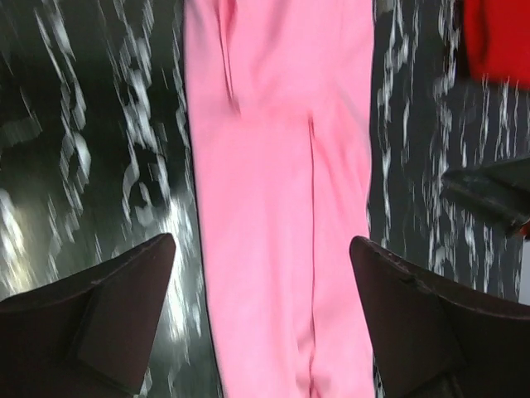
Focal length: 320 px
L/R offset from the fingertips to the pink cloth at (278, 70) - right 0.014 m
the pink cloth z distance from camera - 0.357 m
